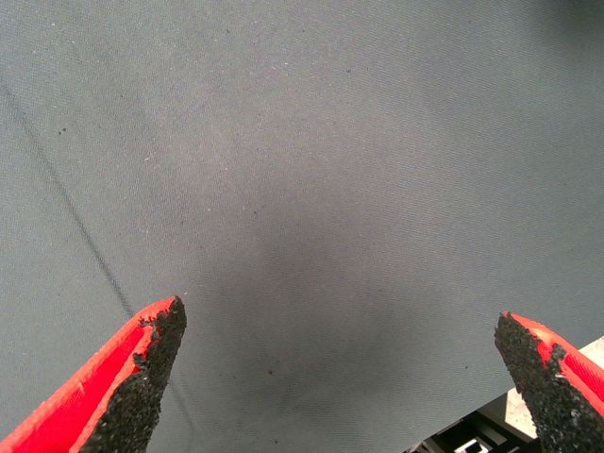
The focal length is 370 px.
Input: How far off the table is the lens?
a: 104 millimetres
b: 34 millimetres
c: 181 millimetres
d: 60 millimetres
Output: c: 181 millimetres
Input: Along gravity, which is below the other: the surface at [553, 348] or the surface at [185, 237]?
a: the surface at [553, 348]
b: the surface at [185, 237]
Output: b: the surface at [185, 237]
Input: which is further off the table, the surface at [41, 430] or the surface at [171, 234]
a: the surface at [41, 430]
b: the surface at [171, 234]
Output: a: the surface at [41, 430]
